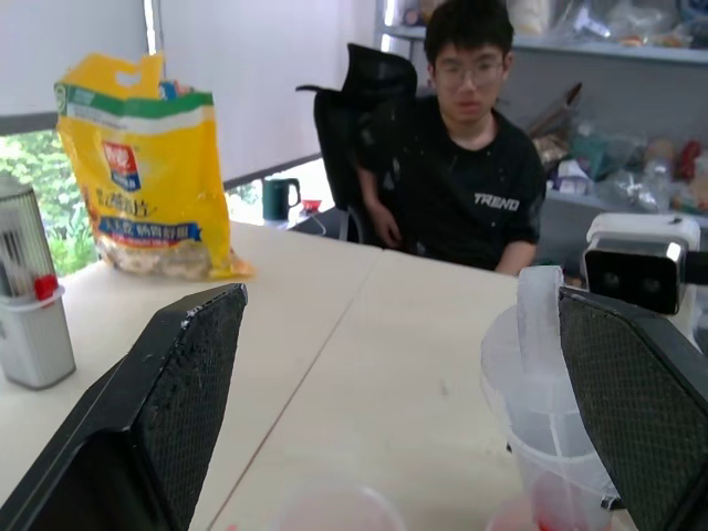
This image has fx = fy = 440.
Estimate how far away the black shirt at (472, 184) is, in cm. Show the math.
Physical size ≈ 47.9 cm
Edges: (358, 163), (543, 198)
Size in the image = √((543 − 358)² + (198 − 163)²) = 188 px
Depth = focal length × physical size ÷ size in the image = 440 × 47.9 ÷ 188 = 112.1 cm
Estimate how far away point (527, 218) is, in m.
1.06
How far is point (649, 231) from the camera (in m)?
0.20
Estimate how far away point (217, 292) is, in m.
0.09
